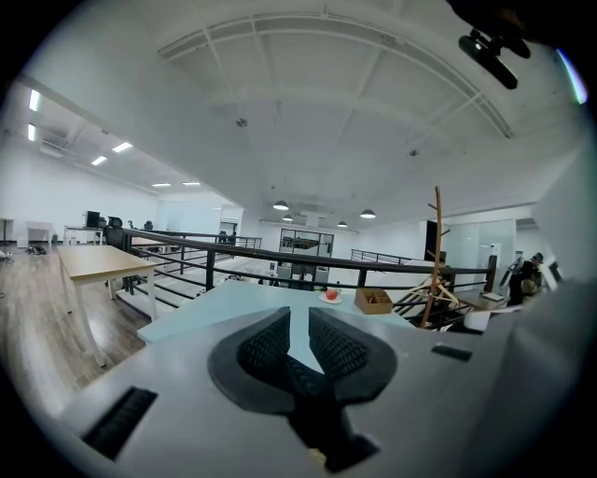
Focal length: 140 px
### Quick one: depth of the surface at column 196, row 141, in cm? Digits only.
201.5

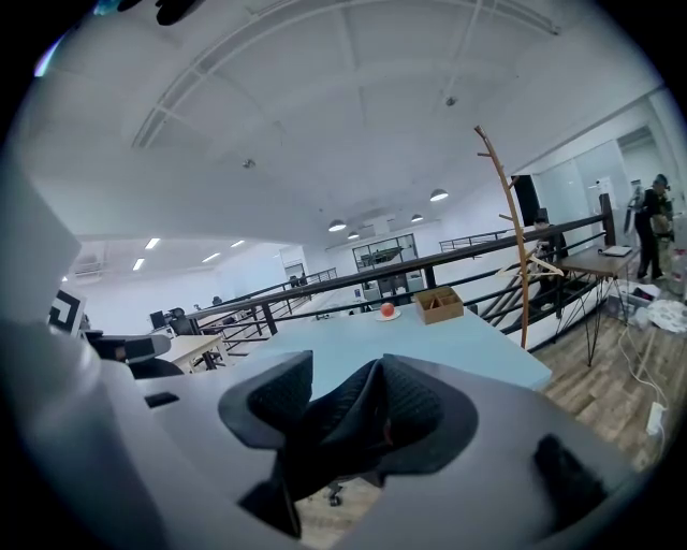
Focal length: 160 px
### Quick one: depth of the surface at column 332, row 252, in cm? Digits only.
755.4

